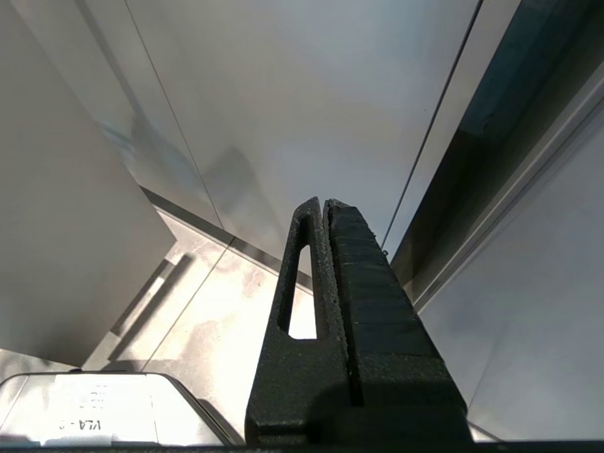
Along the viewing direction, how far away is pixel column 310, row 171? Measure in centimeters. 48.6 centimeters
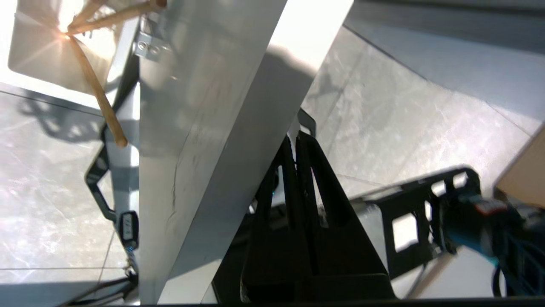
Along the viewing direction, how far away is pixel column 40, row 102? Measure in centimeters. 67.8 centimeters
